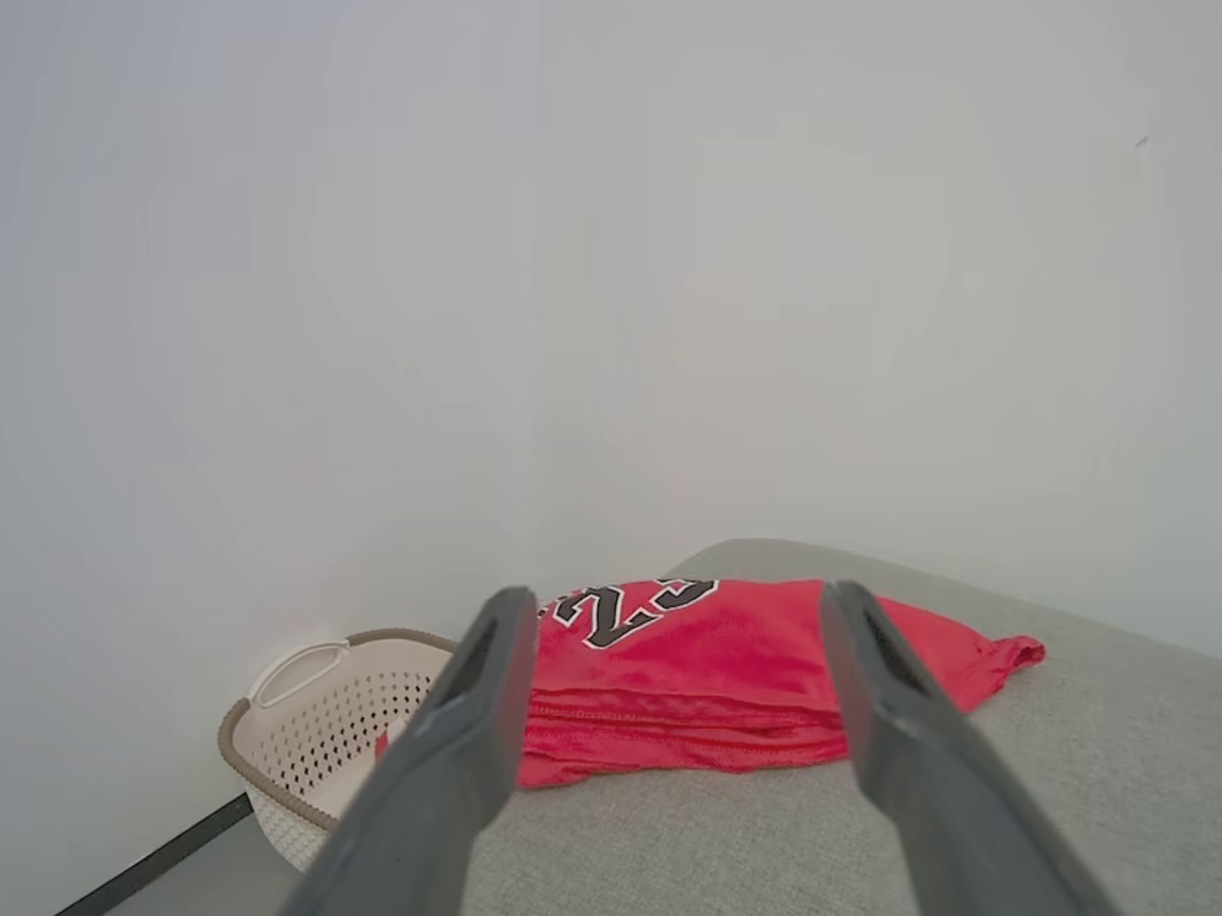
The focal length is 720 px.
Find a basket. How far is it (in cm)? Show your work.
Position in the image: (302, 732)
Edges: (253, 809), (378, 631)
Span in the image = sqrt((378 - 253)^2 + (809 - 631)^2) = 218 px
True span: about 22.5 cm
Depth = focal length * true span / span in the image = 720 * 22.5 / 218 = 74.3 cm
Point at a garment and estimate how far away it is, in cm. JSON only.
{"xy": [682, 681], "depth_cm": 37.4}
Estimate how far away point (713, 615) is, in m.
0.41
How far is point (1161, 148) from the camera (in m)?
0.53
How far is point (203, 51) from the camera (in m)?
0.51
